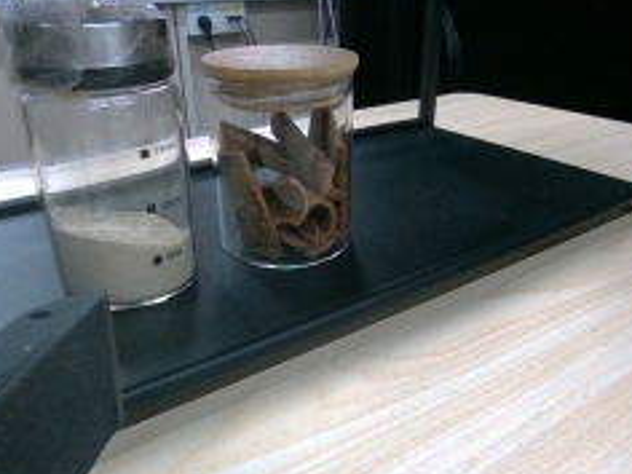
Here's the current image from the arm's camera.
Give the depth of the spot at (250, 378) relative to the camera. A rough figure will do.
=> ~21cm
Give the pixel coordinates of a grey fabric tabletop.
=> I can't see the grey fabric tabletop here.
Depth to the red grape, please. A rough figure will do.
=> I can't see the red grape here.
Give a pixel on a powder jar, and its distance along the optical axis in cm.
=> (105, 148), 21cm
